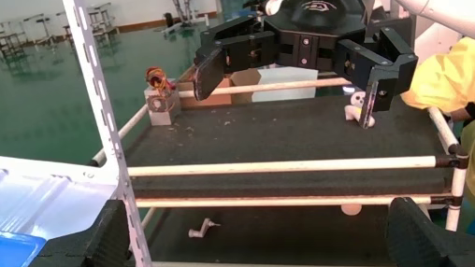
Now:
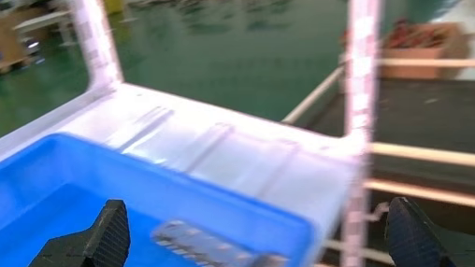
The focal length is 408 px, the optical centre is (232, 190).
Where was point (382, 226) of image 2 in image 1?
[207, 239]
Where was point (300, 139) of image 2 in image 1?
[70, 172]
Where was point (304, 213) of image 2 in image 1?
hidden
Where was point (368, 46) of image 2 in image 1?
[94, 86]
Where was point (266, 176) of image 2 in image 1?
[34, 210]
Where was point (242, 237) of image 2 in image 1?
out of view
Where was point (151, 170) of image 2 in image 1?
out of view
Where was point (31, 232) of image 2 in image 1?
out of view
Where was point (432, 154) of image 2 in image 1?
[221, 168]
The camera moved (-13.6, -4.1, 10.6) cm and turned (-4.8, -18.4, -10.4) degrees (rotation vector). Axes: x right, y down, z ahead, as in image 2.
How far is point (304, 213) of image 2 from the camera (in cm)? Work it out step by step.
In image 1: hidden, so can't triangulate
Depth ≈ 50.2 cm
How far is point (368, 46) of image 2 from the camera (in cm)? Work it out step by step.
In image 1: (94, 86)
Lens distortion: small
With the camera's turn undone = (94, 86) rotated by (4.8, 18.4, 10.4) degrees = (251, 43)
Parallax in x = 251 - 368 = -117 px
Pixels from centre = 251 - 232 = 19 px
Depth = (focal length · move right - pixels from centre · move ahead) / parallax = (408 · (-13.6) - 19 · 10.6) / (-117) = (-5548.8 - 201.4) / (-117) = -5750.2 / (-117) = 49.1 cm
